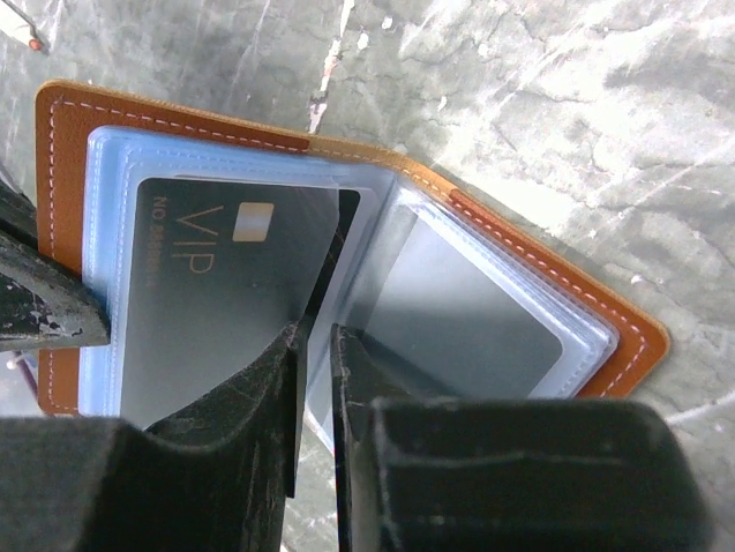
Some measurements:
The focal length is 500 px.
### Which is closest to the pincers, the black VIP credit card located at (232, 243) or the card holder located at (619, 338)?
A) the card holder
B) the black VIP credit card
B)

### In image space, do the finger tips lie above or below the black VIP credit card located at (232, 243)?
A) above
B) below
B)

